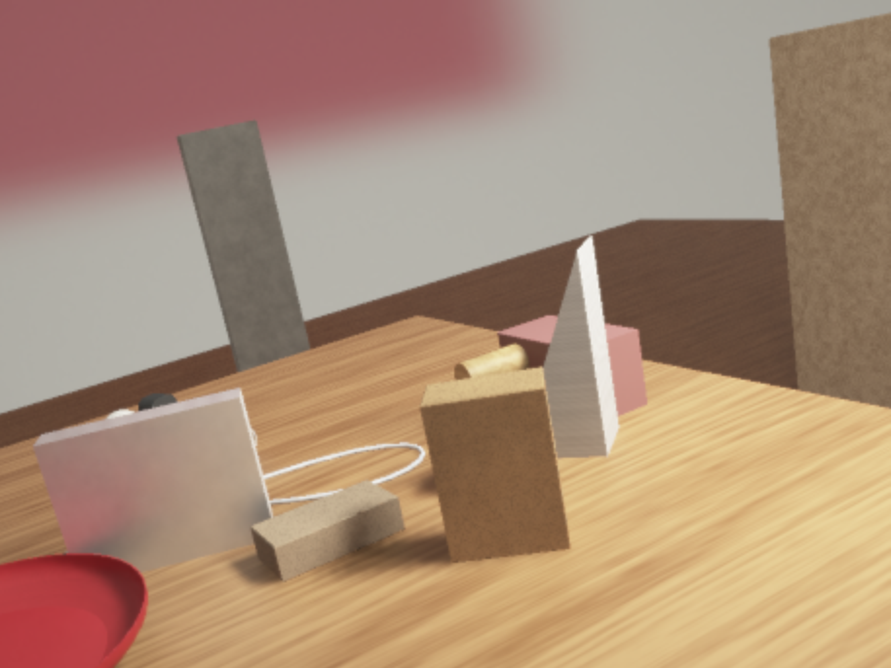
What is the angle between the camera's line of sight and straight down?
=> 76°
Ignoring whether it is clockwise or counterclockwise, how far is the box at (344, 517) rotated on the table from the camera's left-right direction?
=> 32°
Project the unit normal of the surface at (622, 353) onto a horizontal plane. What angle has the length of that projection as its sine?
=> 90°
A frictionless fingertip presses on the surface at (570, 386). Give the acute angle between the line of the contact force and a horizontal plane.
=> 0°
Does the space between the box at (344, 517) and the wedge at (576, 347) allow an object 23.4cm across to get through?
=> nope
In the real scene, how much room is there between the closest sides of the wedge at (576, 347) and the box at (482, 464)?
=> 9.2cm
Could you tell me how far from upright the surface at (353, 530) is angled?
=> 0°
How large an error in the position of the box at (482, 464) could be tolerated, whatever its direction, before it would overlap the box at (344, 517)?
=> 3.6cm
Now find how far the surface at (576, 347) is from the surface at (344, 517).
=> 19.0cm
